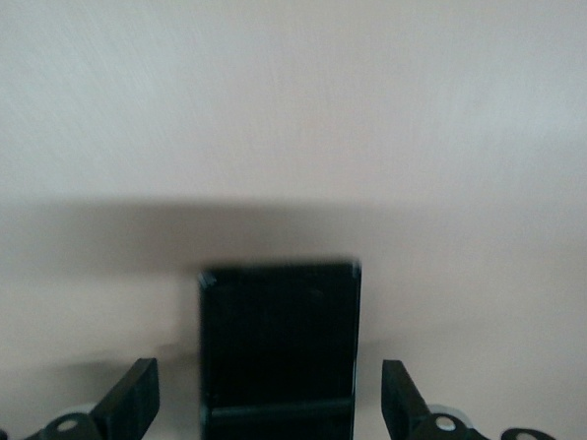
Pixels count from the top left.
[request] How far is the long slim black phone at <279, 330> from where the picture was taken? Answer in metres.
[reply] 0.157 metres
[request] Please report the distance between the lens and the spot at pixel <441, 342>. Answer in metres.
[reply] 0.208 metres
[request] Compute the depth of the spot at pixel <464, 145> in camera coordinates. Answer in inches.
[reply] 7.6 inches
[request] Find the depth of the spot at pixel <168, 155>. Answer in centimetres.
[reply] 15.3 centimetres
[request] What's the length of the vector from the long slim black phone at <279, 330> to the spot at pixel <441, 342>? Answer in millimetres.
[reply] 104 millimetres
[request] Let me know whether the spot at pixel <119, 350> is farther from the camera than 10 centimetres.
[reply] Yes
